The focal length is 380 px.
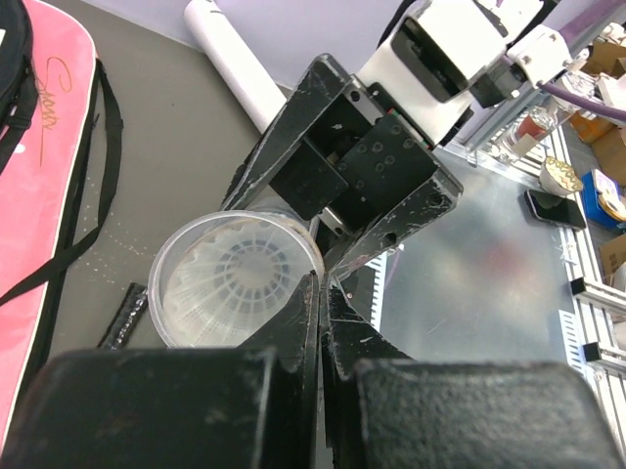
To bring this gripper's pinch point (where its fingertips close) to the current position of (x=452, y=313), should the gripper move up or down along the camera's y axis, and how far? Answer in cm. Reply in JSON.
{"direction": "down", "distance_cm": 10.0}

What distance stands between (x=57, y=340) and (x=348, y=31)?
24.82 inches

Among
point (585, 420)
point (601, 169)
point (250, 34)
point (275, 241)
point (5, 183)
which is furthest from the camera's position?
point (601, 169)

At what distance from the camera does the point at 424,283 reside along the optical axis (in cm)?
59.1

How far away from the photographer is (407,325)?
544 mm

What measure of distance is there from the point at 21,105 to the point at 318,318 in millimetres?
580

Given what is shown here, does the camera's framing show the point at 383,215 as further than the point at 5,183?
No

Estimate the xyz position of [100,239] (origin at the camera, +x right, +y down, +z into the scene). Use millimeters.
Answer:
(-263, 5, 458)

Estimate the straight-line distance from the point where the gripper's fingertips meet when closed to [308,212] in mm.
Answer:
114

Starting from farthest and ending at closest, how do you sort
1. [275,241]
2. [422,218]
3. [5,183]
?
[5,183] → [422,218] → [275,241]

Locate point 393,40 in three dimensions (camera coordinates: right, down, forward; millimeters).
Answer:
(37, -94, 183)

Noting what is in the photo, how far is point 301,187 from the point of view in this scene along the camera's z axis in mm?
248

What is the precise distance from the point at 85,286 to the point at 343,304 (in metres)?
0.416

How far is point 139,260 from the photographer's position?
0.462m

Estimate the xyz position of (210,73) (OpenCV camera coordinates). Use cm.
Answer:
(-18.5, -27.9, 65.5)

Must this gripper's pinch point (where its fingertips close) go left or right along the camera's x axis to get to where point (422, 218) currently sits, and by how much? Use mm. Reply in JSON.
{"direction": "right", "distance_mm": 54}

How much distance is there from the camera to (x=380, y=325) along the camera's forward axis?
1.738 feet

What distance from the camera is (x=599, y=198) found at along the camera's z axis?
86.89 inches

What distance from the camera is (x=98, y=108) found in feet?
1.775

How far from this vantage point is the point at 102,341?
1.309 feet

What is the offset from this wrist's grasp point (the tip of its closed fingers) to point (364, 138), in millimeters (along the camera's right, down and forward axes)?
(25, -73, 62)

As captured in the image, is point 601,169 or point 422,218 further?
point 601,169

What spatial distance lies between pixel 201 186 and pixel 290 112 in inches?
14.66

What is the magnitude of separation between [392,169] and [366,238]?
0.136ft

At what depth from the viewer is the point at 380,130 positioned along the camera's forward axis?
0.205m

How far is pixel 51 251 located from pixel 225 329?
371 millimetres

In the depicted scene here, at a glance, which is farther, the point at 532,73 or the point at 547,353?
the point at 547,353
